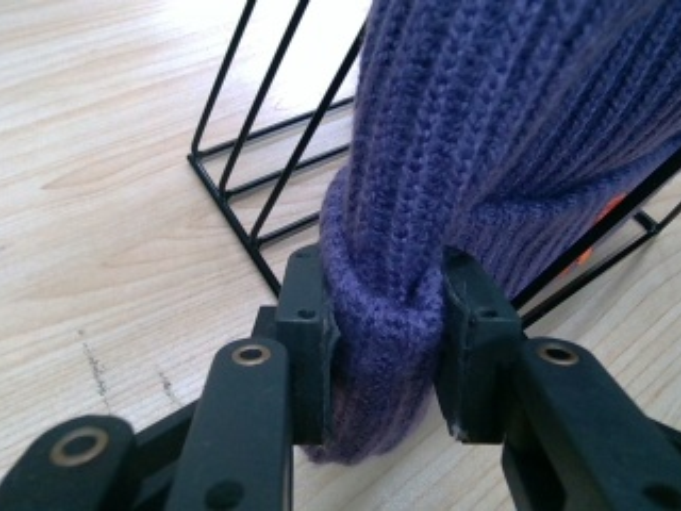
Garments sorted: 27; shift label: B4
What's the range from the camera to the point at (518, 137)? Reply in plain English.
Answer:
The point at (518, 137) sits about 3.0 inches away.
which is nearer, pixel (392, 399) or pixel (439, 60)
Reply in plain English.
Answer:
Closer: pixel (439, 60)
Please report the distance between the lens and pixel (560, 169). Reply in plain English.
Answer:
I'd estimate 3.5 inches.
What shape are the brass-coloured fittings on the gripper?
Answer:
Round rings
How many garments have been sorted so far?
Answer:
So far, 27 garments have been sorted.
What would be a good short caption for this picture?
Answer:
Gripper holding knitted fabric
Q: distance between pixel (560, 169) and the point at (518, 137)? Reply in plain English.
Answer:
About 0.8 inches apart.
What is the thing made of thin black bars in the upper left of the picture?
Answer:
A wire rack
